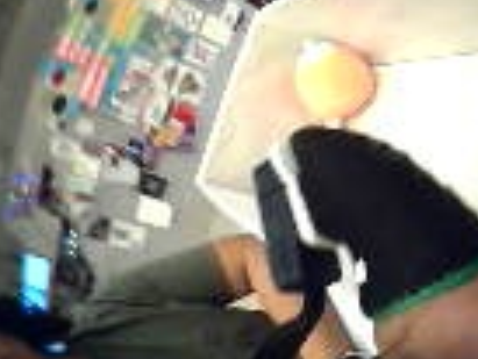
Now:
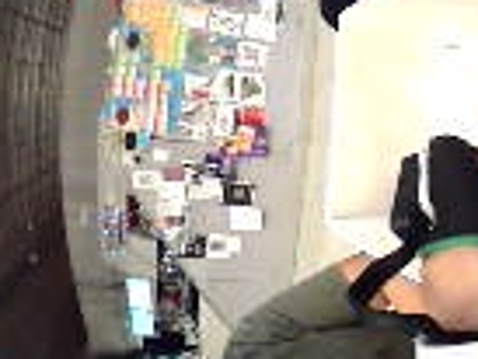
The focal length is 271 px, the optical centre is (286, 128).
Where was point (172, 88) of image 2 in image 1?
[115, 64]
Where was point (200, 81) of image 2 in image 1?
[144, 65]
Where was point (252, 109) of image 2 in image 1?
[187, 105]
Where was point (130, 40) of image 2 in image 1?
[89, 5]
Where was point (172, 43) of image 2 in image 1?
[128, 20]
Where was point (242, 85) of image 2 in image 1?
[183, 79]
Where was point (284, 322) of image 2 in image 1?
[148, 287]
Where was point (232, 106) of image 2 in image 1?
[168, 96]
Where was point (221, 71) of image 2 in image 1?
[167, 61]
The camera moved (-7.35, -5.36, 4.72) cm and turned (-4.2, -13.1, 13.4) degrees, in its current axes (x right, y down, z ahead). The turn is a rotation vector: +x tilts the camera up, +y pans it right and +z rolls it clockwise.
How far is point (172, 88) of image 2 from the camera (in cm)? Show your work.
Match in image 1: (115, 64)
Lens distortion: too large to triangulate
Estimated depth ≈ 201.4 cm
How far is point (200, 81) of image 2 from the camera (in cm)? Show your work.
Match in image 1: (144, 65)
Lens distortion: too large to triangulate
Estimated depth ≈ 208.6 cm
